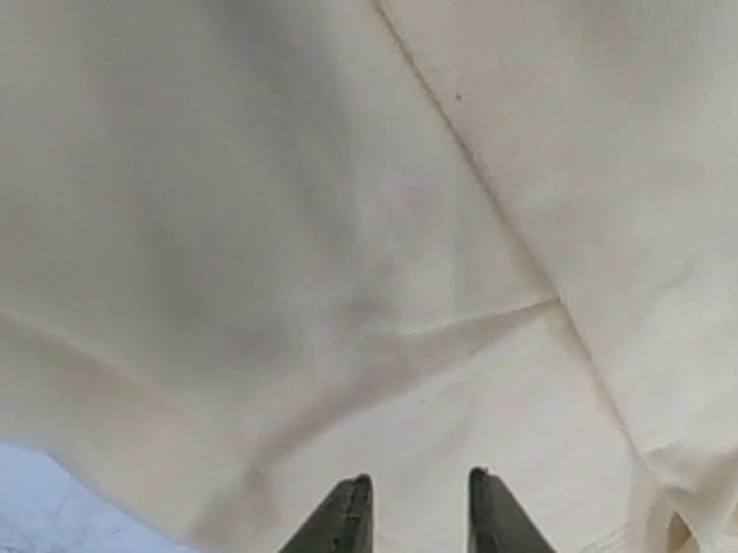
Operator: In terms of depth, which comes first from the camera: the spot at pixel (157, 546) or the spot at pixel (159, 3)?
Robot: the spot at pixel (159, 3)
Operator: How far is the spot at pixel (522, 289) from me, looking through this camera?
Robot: 16.4cm
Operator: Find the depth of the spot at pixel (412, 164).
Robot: 14.4cm
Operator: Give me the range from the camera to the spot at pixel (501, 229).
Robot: 15.5cm
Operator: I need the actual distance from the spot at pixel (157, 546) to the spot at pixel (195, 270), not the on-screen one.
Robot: 7.8cm
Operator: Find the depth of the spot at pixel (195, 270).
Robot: 15.0cm
